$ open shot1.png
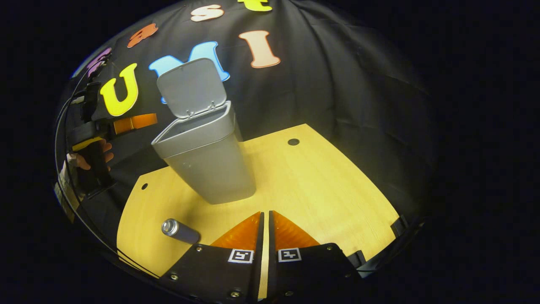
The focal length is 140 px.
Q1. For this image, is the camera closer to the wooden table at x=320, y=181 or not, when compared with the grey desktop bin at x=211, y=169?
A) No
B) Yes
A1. A) No

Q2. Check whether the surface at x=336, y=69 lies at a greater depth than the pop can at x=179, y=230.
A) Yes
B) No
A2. A) Yes

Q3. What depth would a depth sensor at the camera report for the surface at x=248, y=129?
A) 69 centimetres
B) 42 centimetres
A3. A) 69 centimetres

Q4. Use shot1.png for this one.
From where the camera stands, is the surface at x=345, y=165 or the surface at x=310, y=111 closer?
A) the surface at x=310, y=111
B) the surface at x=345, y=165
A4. B) the surface at x=345, y=165

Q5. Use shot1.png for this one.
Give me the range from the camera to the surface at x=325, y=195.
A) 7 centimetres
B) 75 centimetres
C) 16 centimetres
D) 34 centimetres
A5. D) 34 centimetres

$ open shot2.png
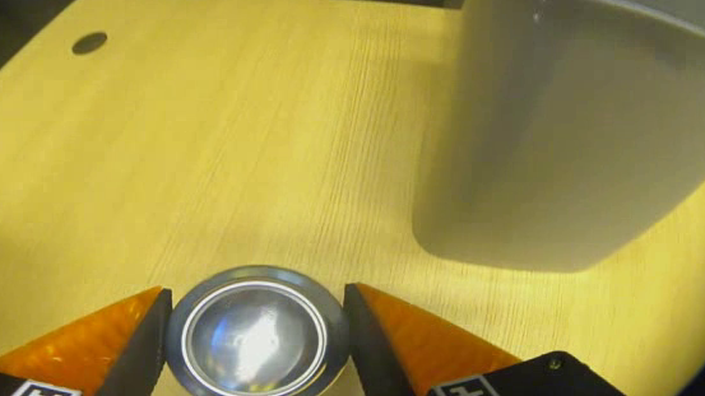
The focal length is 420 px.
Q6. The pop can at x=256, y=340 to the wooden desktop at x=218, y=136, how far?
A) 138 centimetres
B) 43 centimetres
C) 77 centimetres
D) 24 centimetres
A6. D) 24 centimetres

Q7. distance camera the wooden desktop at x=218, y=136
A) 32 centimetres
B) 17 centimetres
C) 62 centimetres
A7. A) 32 centimetres

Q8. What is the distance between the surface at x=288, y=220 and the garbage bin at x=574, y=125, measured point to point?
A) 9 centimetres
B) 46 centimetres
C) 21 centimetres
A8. C) 21 centimetres

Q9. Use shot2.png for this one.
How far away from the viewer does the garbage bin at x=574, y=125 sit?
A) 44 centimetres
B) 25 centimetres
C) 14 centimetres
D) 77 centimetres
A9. C) 14 centimetres

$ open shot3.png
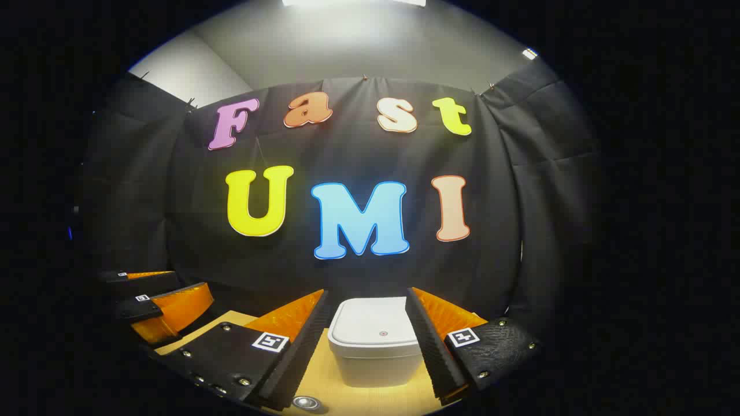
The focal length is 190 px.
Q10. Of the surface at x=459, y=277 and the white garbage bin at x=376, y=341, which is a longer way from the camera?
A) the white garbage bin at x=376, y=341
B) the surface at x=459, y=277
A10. B) the surface at x=459, y=277

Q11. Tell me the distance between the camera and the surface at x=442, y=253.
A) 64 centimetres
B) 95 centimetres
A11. A) 64 centimetres

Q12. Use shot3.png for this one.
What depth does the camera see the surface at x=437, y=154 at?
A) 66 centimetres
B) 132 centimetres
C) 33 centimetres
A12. A) 66 centimetres

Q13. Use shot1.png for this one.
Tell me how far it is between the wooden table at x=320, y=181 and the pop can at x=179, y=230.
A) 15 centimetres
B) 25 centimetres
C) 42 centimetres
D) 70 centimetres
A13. C) 42 centimetres

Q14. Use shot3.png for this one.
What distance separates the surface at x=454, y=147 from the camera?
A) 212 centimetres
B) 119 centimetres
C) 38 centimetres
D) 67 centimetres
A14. D) 67 centimetres

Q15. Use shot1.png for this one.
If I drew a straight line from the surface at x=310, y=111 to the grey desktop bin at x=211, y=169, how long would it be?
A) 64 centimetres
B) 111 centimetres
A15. A) 64 centimetres

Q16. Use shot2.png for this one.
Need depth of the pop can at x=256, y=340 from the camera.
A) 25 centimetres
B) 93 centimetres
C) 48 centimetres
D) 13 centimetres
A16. D) 13 centimetres

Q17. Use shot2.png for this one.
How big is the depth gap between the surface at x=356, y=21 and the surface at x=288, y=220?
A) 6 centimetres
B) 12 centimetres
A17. B) 12 centimetres

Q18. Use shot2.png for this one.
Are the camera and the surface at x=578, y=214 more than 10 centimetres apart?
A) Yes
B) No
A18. A) Yes

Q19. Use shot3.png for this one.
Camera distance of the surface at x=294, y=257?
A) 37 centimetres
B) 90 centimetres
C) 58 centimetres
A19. C) 58 centimetres

